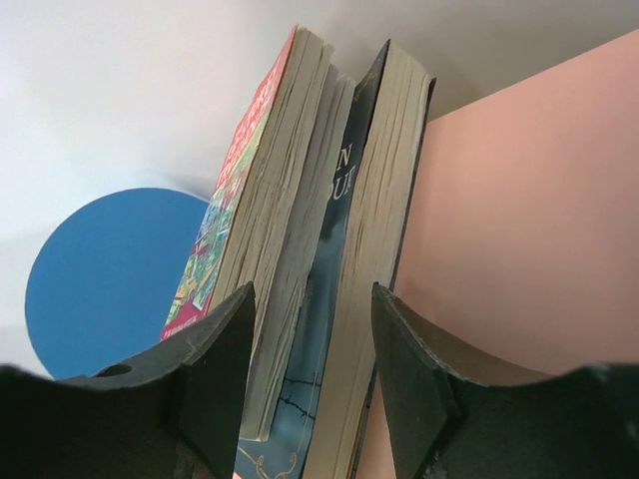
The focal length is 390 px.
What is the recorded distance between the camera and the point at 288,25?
27.5 centimetres

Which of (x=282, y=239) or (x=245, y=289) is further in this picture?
(x=282, y=239)

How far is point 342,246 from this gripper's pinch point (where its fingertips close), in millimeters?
27

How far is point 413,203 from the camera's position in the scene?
0.599ft

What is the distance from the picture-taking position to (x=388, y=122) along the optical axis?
18.7cm

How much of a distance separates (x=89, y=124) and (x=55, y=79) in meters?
0.041

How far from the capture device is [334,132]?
0.701 feet

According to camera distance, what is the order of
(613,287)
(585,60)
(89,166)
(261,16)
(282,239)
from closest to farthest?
(613,287) → (585,60) → (282,239) → (261,16) → (89,166)

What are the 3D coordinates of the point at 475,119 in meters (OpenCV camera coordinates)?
(0.069, -0.053, 0.169)

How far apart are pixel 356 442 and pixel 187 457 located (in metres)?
0.097

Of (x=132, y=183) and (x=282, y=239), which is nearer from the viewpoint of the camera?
(x=282, y=239)

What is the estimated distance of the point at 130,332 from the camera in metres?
0.331

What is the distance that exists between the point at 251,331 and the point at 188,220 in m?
0.256

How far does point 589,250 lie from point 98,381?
12.6cm

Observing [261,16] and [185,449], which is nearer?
[185,449]

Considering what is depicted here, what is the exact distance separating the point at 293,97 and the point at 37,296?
0.260 metres

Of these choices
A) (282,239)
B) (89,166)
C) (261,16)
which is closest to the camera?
(282,239)

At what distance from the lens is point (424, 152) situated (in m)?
0.191

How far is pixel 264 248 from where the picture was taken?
181 millimetres

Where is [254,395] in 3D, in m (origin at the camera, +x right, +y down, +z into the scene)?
(-0.028, 0.068, 0.170)

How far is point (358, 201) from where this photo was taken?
0.171 metres

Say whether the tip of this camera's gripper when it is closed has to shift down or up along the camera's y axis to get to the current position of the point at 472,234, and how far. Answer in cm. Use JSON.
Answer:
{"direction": "up", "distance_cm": 2.3}

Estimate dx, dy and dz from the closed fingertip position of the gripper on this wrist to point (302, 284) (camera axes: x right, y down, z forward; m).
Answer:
(-0.006, 0.001, 0.039)

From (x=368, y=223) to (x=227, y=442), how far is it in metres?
0.103

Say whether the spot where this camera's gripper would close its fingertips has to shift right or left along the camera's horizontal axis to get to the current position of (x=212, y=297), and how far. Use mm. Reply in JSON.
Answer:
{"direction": "left", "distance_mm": 43}

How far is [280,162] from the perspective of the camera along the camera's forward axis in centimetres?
18.9

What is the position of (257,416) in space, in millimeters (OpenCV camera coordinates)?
(-26, 77, 169)
